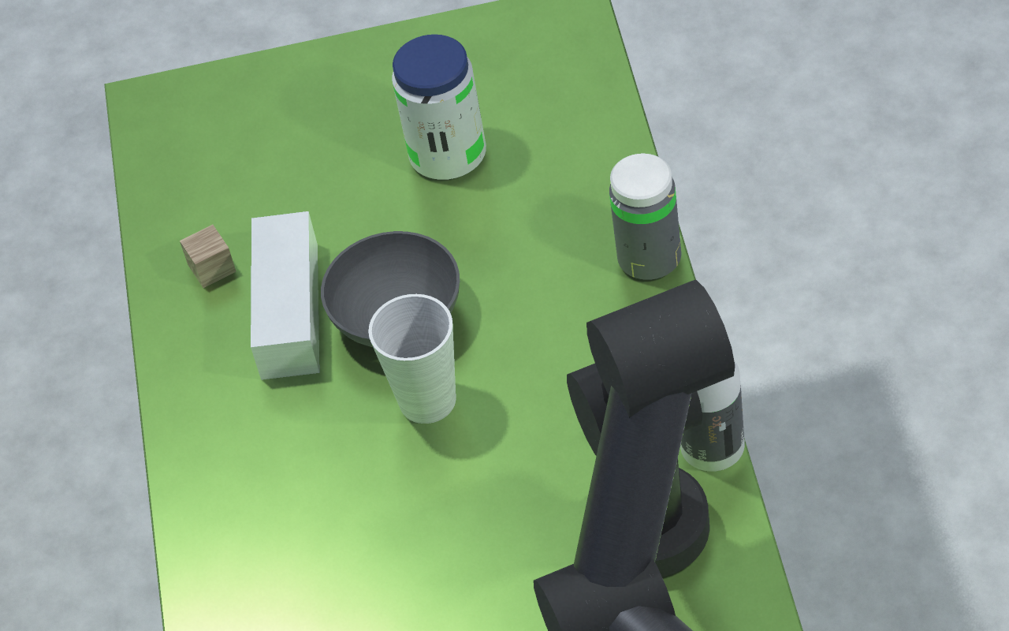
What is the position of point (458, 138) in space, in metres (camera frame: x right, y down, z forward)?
(-0.045, -0.174, 2.416)

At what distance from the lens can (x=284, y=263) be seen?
2.35 metres

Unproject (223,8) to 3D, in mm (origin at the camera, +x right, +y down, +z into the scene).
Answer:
(-430, -470, 3763)

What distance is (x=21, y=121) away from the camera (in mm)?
3660

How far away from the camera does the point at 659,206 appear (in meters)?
2.27

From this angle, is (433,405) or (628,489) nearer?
(628,489)

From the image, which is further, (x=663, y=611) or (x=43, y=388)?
(x=43, y=388)

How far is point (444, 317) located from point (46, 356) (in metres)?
1.28

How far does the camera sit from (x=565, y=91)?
2.52 m

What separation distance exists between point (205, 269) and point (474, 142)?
29.4 centimetres

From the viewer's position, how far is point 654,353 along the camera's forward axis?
1.81 metres

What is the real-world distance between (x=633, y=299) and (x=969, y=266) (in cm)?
106.6

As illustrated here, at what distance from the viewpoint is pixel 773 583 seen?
212.5cm

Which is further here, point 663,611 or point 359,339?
point 359,339

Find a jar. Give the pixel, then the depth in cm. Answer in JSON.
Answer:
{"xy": [645, 216], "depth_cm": 227.3}

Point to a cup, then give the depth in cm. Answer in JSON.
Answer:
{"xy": [417, 355], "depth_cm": 228.2}

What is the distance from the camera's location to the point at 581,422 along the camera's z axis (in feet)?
6.71

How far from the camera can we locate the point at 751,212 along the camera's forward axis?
338.4 cm

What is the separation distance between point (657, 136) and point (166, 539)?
1.44 m
